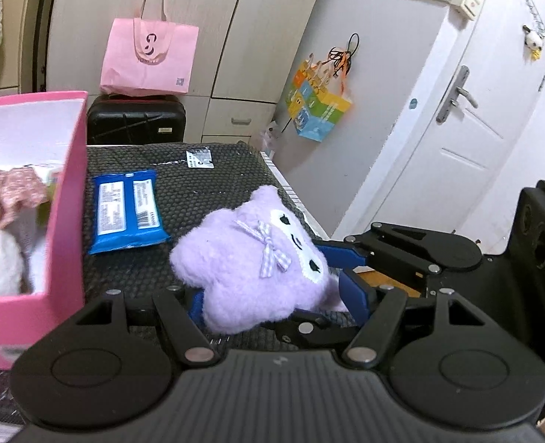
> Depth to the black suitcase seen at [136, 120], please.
0.776m
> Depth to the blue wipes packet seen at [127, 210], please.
0.271m
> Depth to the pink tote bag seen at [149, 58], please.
0.730m
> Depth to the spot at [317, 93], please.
0.849m
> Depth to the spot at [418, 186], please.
0.956m
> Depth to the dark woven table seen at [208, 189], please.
0.371m
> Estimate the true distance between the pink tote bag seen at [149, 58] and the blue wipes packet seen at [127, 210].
0.738m
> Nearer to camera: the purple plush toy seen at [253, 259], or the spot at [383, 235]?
The purple plush toy seen at [253, 259]
